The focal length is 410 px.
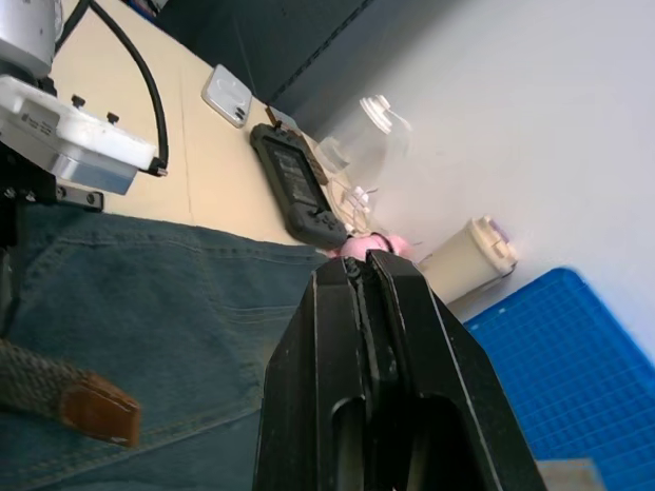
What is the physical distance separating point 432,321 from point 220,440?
27.3 cm

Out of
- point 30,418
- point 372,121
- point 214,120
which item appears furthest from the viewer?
point 372,121

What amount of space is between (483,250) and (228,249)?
366 mm

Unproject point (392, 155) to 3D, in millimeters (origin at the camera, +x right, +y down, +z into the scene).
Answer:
(138, -192, 879)

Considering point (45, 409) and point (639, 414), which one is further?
point (639, 414)

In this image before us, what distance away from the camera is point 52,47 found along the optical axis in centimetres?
19.3

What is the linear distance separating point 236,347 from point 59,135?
0.812ft

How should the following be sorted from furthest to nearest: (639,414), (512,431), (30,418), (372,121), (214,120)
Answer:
(372,121)
(214,120)
(639,414)
(30,418)
(512,431)

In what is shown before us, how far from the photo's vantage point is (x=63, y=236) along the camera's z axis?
0.943 ft

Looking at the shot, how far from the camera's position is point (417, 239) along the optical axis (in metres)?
0.77

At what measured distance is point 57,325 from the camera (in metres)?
0.25

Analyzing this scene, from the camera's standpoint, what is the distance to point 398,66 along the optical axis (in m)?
0.90

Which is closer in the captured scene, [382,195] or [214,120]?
[214,120]

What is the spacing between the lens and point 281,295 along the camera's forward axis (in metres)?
0.46

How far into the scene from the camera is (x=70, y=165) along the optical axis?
158 millimetres

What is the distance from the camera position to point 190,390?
29.9 cm

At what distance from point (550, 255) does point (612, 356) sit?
18.7cm

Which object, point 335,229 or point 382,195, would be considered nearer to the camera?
point 335,229

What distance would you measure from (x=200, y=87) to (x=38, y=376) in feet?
1.68

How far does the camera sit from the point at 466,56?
81.6cm

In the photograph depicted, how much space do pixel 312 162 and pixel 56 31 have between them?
0.62 m

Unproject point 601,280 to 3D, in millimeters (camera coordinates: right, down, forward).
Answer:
(373, 48, 556)

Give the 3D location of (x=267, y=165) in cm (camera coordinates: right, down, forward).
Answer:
(-9.2, -12.2, 63.5)
